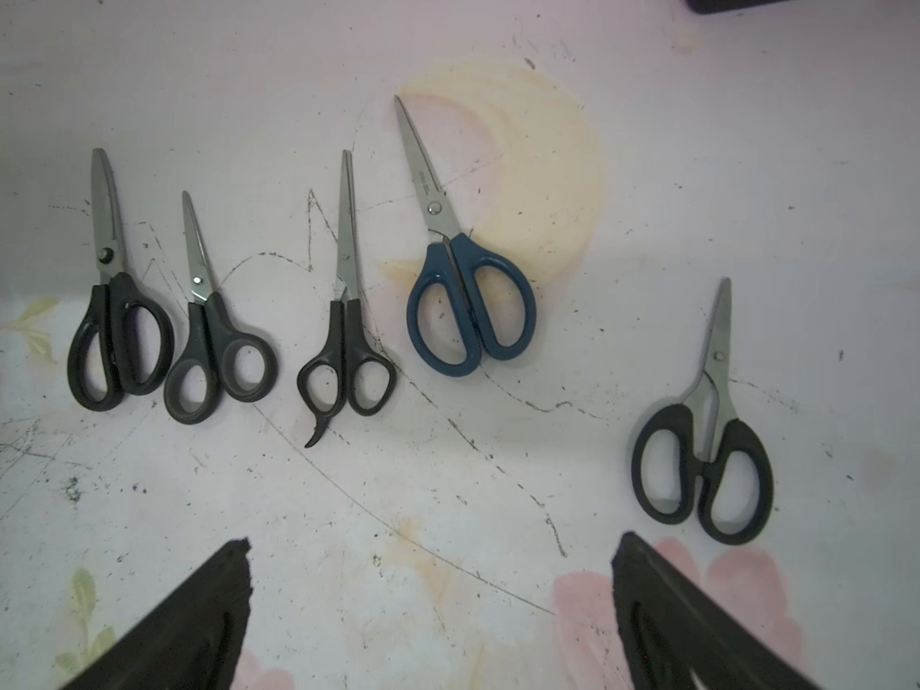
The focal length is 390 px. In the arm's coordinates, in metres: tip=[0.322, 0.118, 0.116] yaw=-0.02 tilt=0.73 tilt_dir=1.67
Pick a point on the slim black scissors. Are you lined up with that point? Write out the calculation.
Slim black scissors: pixel (346, 353)
Going straight down, the gripper lands at: (450, 505)
Error right in the image ≈ -0.055 m
Error up in the image ≈ 0.073 m
Image right, in the arm's axes = (cos(yaw), sin(yaw)) = (cos(-0.02), sin(-0.02)) = (1.000, -0.020)
Image up, in the arm's axes = (-sin(yaw), cos(yaw)) = (0.020, 1.000)
Move = error right × image right + error up × image up = -0.055 × (1.000, -0.020) + 0.073 × (0.020, 1.000) = (-0.054, 0.074) m
Goal = tip + move = (0.322, 0.118) + (-0.054, 0.074) = (0.268, 0.192) m
Length of the move = √((-0.054)² + 0.074²) = 0.092 m
Lined up (within 0.02 m)? 0.092 ≥ 0.02, so no
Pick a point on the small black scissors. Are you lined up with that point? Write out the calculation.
Small black scissors: pixel (116, 303)
Going straight down, the gripper lands at: (450, 505)
Error right in the image ≈ -0.201 m
Error up in the image ≈ 0.104 m
Image right, in the arm's axes = (cos(yaw), sin(yaw)) = (cos(-0.02), sin(-0.02)) = (1.000, -0.020)
Image up, in the arm's axes = (-sin(yaw), cos(yaw)) = (0.020, 1.000)
Move = error right × image right + error up × image up = -0.201 × (1.000, -0.020) + 0.104 × (0.020, 1.000) = (-0.199, 0.108) m
Goal = tip + move = (0.322, 0.118) + (-0.199, 0.108) = (0.123, 0.226) m
Length of the move = √((-0.199)² + 0.108²) = 0.226 m
Lined up (within 0.02 m)? 0.226 ≥ 0.02, so no
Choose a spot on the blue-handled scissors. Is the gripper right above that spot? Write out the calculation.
Blue-handled scissors: pixel (457, 257)
Going straight down, the gripper lands at: (450, 505)
Error right in the image ≈ 0.006 m
Error up in the image ≈ 0.120 m
Image right, in the arm's axes = (cos(yaw), sin(yaw)) = (cos(-0.02), sin(-0.02)) = (1.000, -0.020)
Image up, in the arm's axes = (-sin(yaw), cos(yaw)) = (0.020, 1.000)
Move = error right × image right + error up × image up = 0.006 × (1.000, -0.020) + 0.120 × (0.020, 1.000) = (0.008, 0.120) m
Goal = tip + move = (0.322, 0.118) + (0.008, 0.120) = (0.330, 0.238) m
Length of the move = √(0.008² + 0.120²) = 0.120 m
Lined up (within 0.02 m)? 0.120 ≥ 0.02, so no
